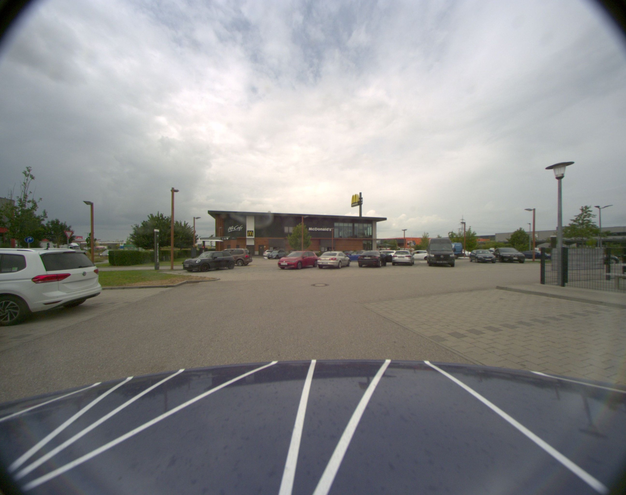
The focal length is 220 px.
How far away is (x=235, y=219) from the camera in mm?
46854

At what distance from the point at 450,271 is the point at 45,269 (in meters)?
18.7

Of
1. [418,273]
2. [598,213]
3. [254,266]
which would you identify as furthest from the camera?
[598,213]

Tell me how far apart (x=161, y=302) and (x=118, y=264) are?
19593 mm

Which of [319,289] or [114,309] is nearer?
[114,309]

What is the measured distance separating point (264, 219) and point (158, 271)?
112ft

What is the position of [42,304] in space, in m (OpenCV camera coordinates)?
(-5.93, 1.19, 4.79)

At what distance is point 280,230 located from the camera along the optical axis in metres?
49.5

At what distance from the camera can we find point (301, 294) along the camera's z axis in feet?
25.7

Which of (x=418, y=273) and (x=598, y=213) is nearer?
(x=418, y=273)

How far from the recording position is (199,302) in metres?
6.93

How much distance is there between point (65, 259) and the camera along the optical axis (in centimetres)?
546

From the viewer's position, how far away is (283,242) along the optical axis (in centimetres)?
4866

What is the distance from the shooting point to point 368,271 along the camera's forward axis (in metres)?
16.0

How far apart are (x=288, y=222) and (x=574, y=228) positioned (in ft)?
143

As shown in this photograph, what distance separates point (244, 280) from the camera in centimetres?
1166

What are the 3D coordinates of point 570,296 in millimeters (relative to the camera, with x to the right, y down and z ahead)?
(7002, 1262, 6003)

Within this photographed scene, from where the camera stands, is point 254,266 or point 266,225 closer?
point 254,266

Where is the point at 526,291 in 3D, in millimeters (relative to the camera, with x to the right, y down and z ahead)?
(6617, 1287, 6856)

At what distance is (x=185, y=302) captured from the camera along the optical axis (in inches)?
278

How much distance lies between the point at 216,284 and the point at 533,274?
1727cm

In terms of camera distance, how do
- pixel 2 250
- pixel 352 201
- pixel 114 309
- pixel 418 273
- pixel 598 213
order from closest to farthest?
pixel 114 309, pixel 418 273, pixel 598 213, pixel 2 250, pixel 352 201

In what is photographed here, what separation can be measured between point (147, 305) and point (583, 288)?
45.9 feet
